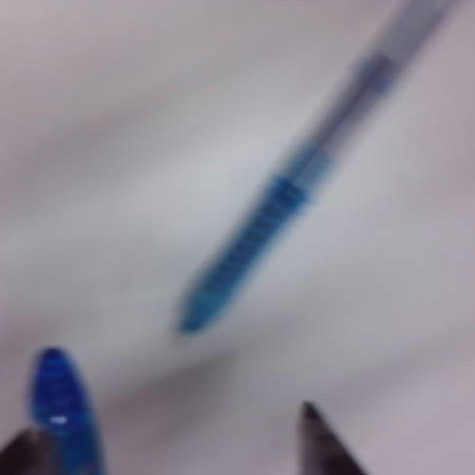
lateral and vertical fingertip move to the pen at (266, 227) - 2.0 centimeters right and 2.2 centimeters up
